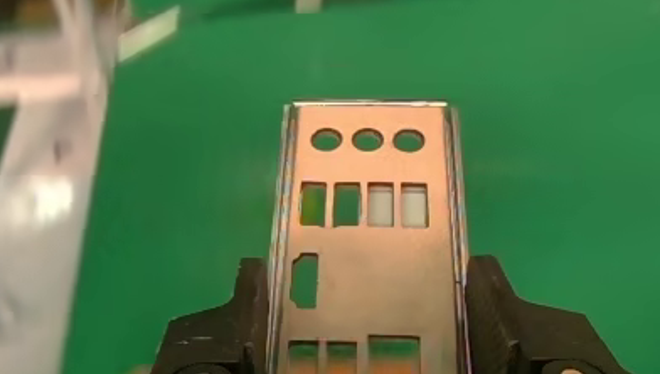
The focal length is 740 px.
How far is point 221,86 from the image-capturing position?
2.065 feet

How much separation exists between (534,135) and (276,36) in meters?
0.249

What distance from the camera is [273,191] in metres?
0.555

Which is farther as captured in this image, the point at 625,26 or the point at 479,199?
the point at 625,26

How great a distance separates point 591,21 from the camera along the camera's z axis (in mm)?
701

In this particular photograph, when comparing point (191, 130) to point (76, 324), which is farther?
point (191, 130)

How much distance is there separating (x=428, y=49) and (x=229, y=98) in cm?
18.4

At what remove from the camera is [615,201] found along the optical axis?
53.7 centimetres

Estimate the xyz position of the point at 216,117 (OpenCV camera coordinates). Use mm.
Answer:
(-92, -55, 601)

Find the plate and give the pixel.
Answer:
[364, 342]

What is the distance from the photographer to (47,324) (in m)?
0.588

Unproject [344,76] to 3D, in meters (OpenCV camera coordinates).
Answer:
(0.012, -0.093, 0.642)

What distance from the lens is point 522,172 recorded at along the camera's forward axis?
1.830 ft

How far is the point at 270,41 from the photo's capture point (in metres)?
0.678

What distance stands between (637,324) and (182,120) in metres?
0.370

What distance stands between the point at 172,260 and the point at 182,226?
0.031 metres

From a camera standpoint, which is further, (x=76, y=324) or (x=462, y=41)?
(x=462, y=41)

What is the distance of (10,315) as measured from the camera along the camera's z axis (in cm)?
60.0
